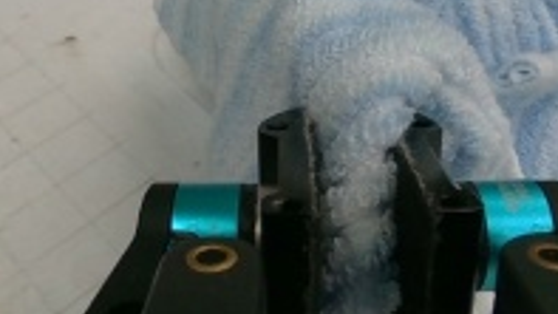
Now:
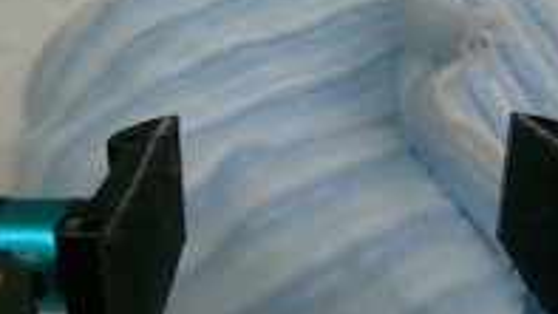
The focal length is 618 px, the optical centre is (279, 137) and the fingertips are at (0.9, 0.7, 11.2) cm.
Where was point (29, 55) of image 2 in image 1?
[16, 141]
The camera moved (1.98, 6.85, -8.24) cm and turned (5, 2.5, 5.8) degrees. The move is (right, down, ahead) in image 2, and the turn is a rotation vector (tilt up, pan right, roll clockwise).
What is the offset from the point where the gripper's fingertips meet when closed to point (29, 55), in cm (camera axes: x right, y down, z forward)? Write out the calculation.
In image 1: (16, 141)
Lens distortion: small
With the camera's turn undone = (16, 141) rotated by (-5, -2.5, -5.8) degrees = (-14, 224)
Disparity in y = 224 - 55 = 169 px
Pixels from centre = 224 - 137 = 87 px
Depth = (focal length * move down - pixels from centre * move ahead) / disparity = (618 * 6.85 - 87 * (-8.24)) / 169 = (4233.3 - (-716.88)) / 169 = 4950.18 / 169 = 29.3 cm
Right of the camera = (x - centre x) * depth / focal length = (29 - 279) * 29.3 / 618 = -11.9 cm
Down from the camera = (y - centre y) * depth / focal length = (55 - 137) * 29.3 / 618 = -3.9 cm
Offset = (right, down, depth) - fingertips = (-11.9, -3.9, 29.3) - (0.9, 0.7, 11.2) = (-12.8, -4.6, 18.1) cm
If I closed now, would that point be between the fingertips? no
